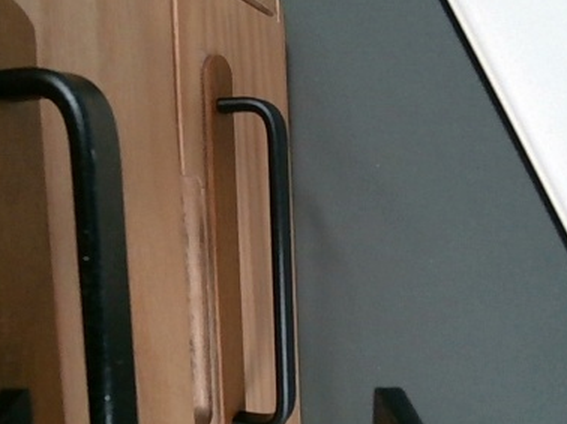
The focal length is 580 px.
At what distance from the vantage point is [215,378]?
26.2 centimetres

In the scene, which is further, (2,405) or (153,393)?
(153,393)

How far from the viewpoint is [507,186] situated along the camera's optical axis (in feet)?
1.20

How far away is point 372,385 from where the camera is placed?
40.5cm

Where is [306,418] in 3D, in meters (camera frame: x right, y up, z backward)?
(0.016, -0.149, -0.421)

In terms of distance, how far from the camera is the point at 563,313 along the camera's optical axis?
0.37 metres

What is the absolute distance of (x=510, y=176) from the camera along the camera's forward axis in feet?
1.20

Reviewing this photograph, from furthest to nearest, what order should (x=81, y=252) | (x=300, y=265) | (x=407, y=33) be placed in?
(x=300, y=265)
(x=407, y=33)
(x=81, y=252)

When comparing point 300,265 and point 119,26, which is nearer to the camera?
point 119,26

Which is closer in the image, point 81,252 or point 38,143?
point 81,252

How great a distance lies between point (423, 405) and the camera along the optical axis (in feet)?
1.30

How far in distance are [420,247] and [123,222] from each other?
0.28 meters

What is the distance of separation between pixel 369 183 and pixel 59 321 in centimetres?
26.5

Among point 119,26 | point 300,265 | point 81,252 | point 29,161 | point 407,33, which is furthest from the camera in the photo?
point 300,265

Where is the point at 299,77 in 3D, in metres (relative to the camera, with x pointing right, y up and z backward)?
(0.010, 0.092, -0.393)

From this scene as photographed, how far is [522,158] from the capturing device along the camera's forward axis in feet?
1.19

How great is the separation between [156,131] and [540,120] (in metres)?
0.25

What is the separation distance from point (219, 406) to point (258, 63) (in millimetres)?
189

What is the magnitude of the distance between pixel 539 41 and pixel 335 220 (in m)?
0.17

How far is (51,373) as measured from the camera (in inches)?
5.95

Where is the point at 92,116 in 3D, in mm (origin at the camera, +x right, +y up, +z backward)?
(-42, 21, -124)

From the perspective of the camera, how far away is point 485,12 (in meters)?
0.36
